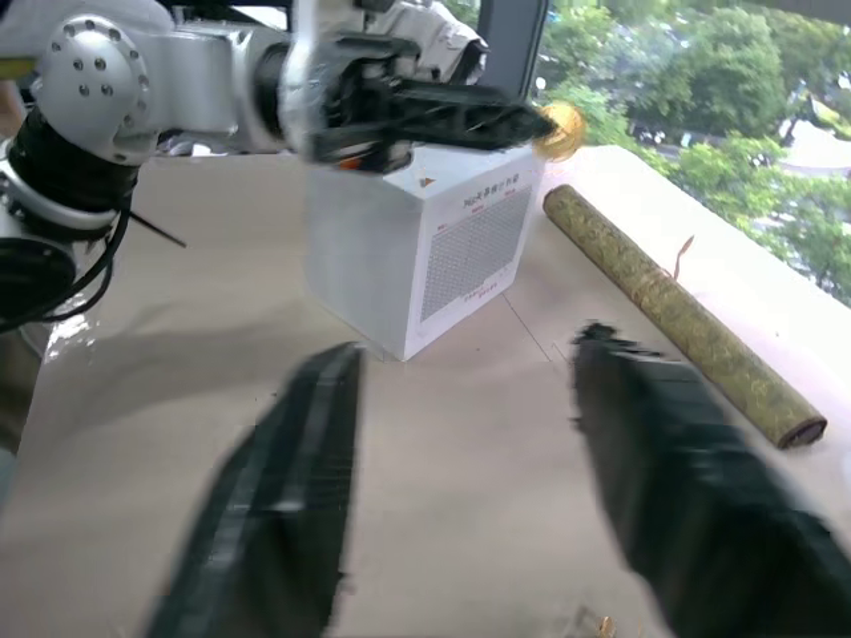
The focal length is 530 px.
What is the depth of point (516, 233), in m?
0.465
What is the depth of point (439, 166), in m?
0.370
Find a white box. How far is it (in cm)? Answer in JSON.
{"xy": [422, 249], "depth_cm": 35.9}
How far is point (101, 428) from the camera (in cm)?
34.3
